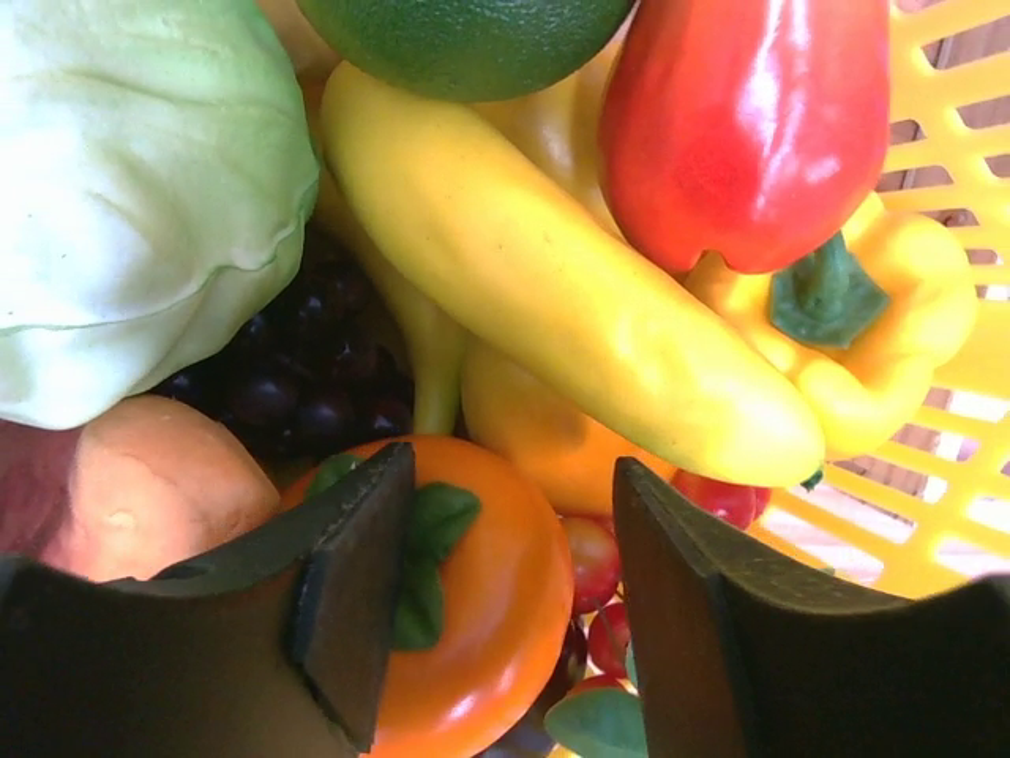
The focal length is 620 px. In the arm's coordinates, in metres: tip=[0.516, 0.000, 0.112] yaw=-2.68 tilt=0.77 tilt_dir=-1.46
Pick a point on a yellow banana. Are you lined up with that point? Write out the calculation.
Yellow banana: pixel (467, 220)
Where the gripper would land if it went straight down: (497, 448)
Gap right in the image ≈ -0.017 m
Gap up in the image ≈ 0.054 m
Image right, in the arm's axes = (cos(yaw), sin(yaw)) = (cos(-2.68), sin(-2.68)) = (-0.895, -0.445)
Image up, in the arm's axes = (-sin(yaw), cos(yaw)) = (0.445, -0.895)
Move = gap right × image right + gap up × image up = -0.017 × (-0.895, -0.445) + 0.054 × (0.445, -0.895) = (0.039, -0.041) m
Target = tip + move = (0.516, 0.000) + (0.039, -0.041) = (0.555, -0.041) m
Distance to move = √(0.039² + (-0.041)²) = 0.057 m
Lined up (within 0.02 m)? 0.057 ≥ 0.02, so no
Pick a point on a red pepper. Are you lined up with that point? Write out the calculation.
Red pepper: pixel (745, 130)
Where the gripper would land if it went straight down: (497, 448)
Gap right in the image ≈ 0.030 m
Gap up in the image ≈ 0.071 m
Image right, in the arm's axes = (cos(yaw), sin(yaw)) = (cos(-2.68), sin(-2.68)) = (-0.895, -0.445)
Image up, in the arm's axes = (-sin(yaw), cos(yaw)) = (0.445, -0.895)
Move = gap right × image right + gap up × image up = 0.030 × (-0.895, -0.445) + 0.071 × (0.445, -0.895) = (0.005, -0.077) m
Target = tip + move = (0.516, 0.000) + (0.005, -0.077) = (0.521, -0.077) m
Distance to move = √(0.005² + (-0.077)²) = 0.077 m
Lined up (within 0.02 m)? 0.077 ≥ 0.02, so no
